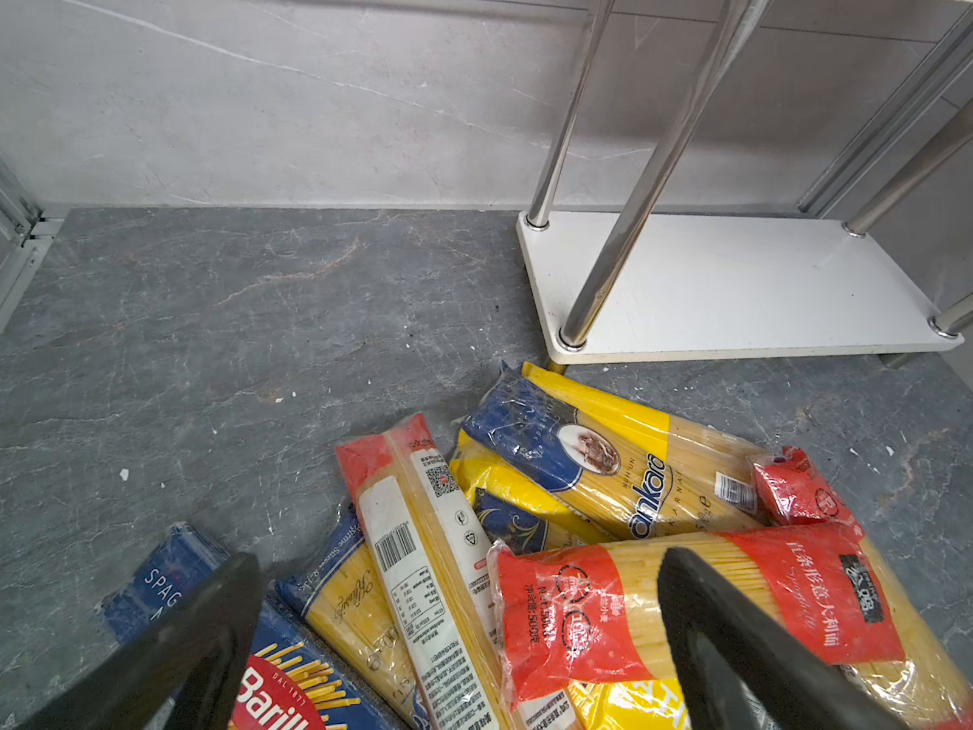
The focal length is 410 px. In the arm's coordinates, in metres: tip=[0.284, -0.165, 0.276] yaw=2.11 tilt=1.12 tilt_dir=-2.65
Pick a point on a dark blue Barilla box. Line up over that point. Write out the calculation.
Dark blue Barilla box: at (284, 689)
Going straight down, the gripper lands at: (421, 645)
Offset right in the picture: about -0.081 m
Offset up in the picture: about -0.019 m
Picture right, in the arm's axes = (cos(yaw), sin(yaw)) = (cos(2.11), sin(2.11)) = (-0.513, 0.858)
Picture up, in the arm's axes = (-sin(yaw), cos(yaw)) = (-0.858, -0.513)
Move = offset right * picture right + offset up * picture up = -0.081 * (-0.513, 0.858) + (-0.019) * (-0.858, -0.513) = (0.058, -0.060) m
New position = tip + move = (0.284, -0.165) + (0.058, -0.060) = (0.342, -0.225) m
Distance to move = sqrt(0.058^2 + (-0.060)^2) = 0.083 m
Lined up to begin with (within 0.02 m)? 0.083 >= 0.02, so no
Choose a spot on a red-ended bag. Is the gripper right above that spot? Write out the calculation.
Red-ended bag: at (636, 599)
Going straight down, the gripper lands at: (421, 645)
Offset right in the picture: about 0.133 m
Offset up in the picture: about 0.022 m
Picture right, in the arm's axes = (cos(yaw), sin(yaw)) = (cos(2.11), sin(2.11)) = (-0.513, 0.858)
Picture up, in the arm's axes = (-sin(yaw), cos(yaw)) = (-0.858, -0.513)
Move = offset right * picture right + offset up * picture up = 0.133 * (-0.513, 0.858) + 0.022 * (-0.858, -0.513) = (-0.087, 0.103) m
New position = tip + move = (0.284, -0.165) + (-0.087, 0.103) = (0.197, -0.062) m
Distance to move = sqrt((-0.087)^2 + 0.103^2) = 0.135 m
Lined up (within 0.02 m)? 0.135 >= 0.02, so no
